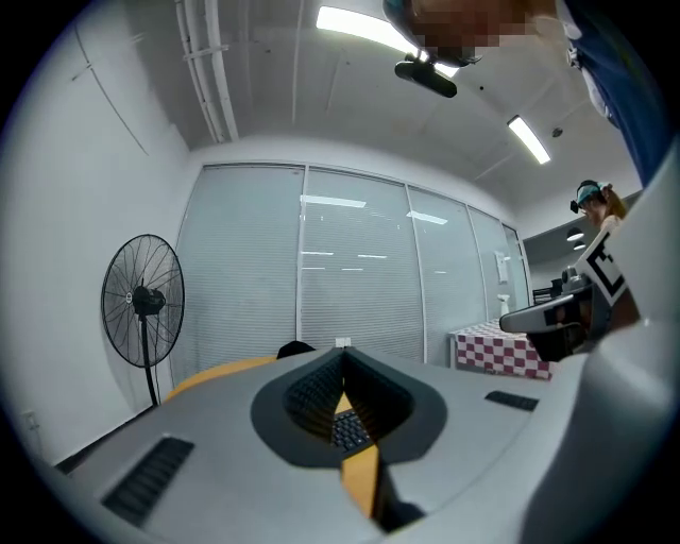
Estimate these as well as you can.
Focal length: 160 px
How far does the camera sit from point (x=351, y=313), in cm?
119.3 cm
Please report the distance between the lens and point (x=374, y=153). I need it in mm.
1614 mm
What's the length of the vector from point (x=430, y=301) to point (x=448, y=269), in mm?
448 mm
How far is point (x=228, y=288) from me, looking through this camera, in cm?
102.5 cm
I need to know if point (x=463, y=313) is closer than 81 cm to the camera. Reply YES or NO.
NO
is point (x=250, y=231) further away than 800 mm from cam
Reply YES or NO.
YES
